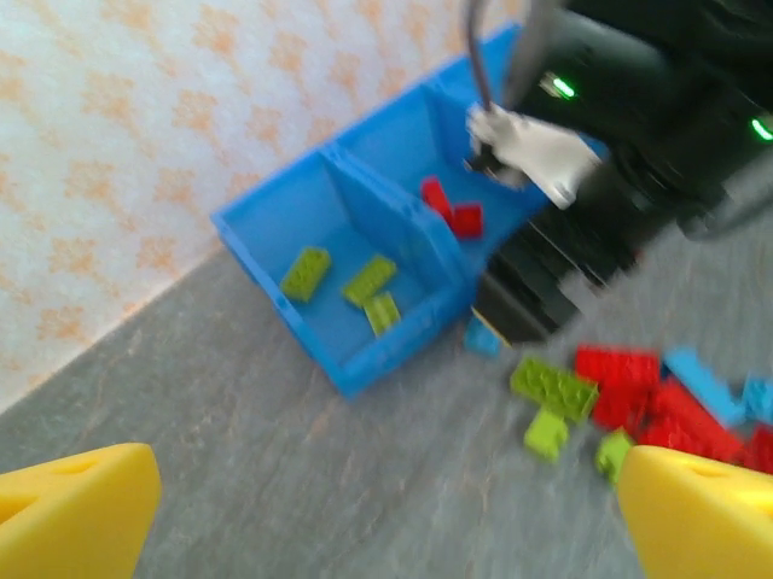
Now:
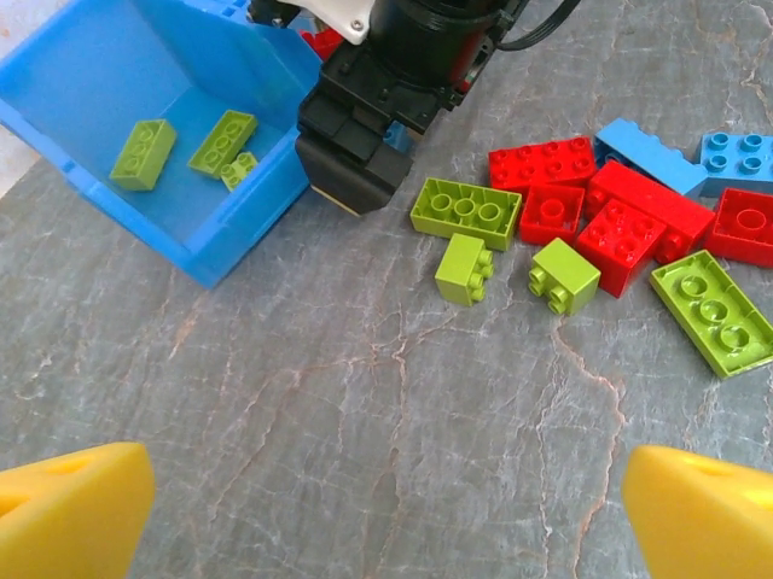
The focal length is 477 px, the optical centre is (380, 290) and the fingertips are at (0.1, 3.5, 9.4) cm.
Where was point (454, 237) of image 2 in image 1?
[542, 407]
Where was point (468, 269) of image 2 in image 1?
[549, 440]
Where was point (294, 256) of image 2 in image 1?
[412, 387]
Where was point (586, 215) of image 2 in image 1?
[646, 413]
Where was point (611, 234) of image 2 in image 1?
[663, 440]
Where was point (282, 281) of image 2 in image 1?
[399, 404]
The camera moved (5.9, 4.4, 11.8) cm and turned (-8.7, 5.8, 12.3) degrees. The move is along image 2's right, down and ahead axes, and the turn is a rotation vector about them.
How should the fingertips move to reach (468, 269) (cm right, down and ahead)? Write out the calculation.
Same point in image 1: (549, 440)
Lens distortion: small
Without the rotation = (549, 440) rotated by (8.7, -5.8, -12.3) degrees = (511, 329)
Shift in y = 329 - 269 = 60 px
Pixels from centre = 329 - 290 = 39 px
Depth = (focal length · move down - pixels from centre · move ahead) / shift = (477 · 4.4 - 39 · 11.8) / 60 = (2098.8 - 460.2) / 60 = 1638.6 / 60 = 27.3 cm
Right of the camera = (x - centre x) · depth / focal length = (468 - 380) · 27.3 / 477 = 5.0 cm
Down from the camera = (y - centre y) · depth / focal length = (269 - 290) · 27.3 / 477 = -1.2 cm
Offset = (right, down, depth) - fingertips = (5.0, -1.2, 27.3) - (0.1, 3.5, 9.4) = (4.9, -4.7, 17.9) cm
Between the fingers? no
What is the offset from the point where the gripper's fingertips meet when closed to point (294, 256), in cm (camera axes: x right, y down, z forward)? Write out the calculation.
Same point in image 1: (412, 387)
Lens distortion: small
Without the rotation = (412, 387) rotated by (8.7, -5.8, -12.3) degrees = (376, 310)
Shift in x = 376 - 294 = 82 px
Pixels from centre = 376 - 380 = -4 px
Depth = (focal length · move right - pixels from centre · move ahead) / shift = (477 · 5.9 - (-4) · 11.8) / 82 = (2814.3 - (-47.2)) / 82 = 2861.5 / 82 = 34.9 cm
Right of the camera = (x - centre x) · depth / focal length = (294 - 380) · 34.9 / 477 = -6.3 cm
Down from the camera = (y - centre y) · depth / focal length = (256 - 290) · 34.9 / 477 = -2.5 cm
Offset = (right, down, depth) - fingertips = (-6.3, -2.5, 34.9) - (0.1, 3.5, 9.4) = (-6.4, -6.0, 25.5) cm
Between the fingers? no
